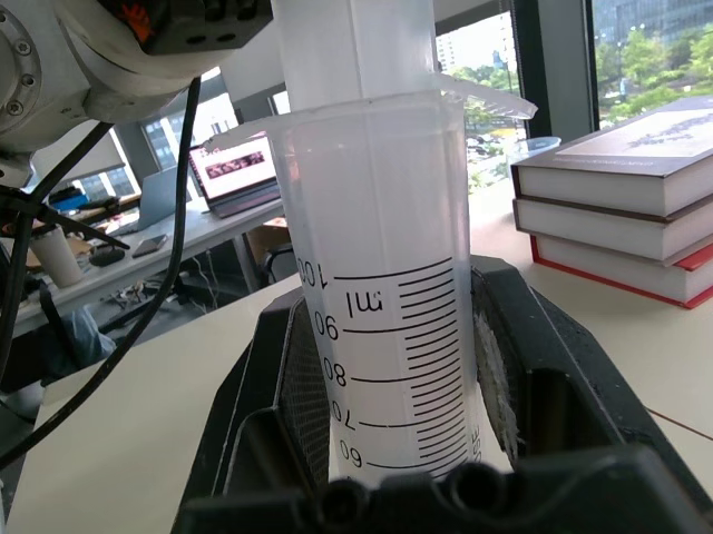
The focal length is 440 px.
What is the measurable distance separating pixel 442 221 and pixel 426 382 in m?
0.030

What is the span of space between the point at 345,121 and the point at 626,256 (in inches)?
15.06

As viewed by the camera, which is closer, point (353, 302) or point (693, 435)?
point (353, 302)

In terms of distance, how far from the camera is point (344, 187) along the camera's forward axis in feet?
0.230

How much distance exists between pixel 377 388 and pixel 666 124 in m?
0.536

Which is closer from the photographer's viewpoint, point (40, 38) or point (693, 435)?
point (40, 38)

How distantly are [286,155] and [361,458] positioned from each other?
0.199ft

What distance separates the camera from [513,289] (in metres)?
0.074

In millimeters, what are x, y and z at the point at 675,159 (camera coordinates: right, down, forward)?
(264, -87, 354)

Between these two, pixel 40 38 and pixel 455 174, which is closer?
pixel 455 174

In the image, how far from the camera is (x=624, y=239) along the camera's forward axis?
36.2 centimetres

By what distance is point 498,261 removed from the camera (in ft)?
0.268

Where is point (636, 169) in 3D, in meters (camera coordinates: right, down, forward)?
(0.227, -0.076, 0.346)

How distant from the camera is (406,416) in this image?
82 mm

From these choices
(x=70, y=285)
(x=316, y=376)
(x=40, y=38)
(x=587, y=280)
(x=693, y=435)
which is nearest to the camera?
(x=316, y=376)

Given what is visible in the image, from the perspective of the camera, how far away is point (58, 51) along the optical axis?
0.551ft

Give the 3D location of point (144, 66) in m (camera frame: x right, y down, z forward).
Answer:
(-0.082, -0.079, 0.173)

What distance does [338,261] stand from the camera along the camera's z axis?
7.5cm

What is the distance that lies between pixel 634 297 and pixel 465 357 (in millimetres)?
374

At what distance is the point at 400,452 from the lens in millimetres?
85

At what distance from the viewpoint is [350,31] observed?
66 millimetres

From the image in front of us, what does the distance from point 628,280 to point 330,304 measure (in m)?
0.397

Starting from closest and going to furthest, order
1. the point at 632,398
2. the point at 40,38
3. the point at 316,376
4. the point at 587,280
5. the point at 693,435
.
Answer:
the point at 632,398, the point at 316,376, the point at 40,38, the point at 693,435, the point at 587,280
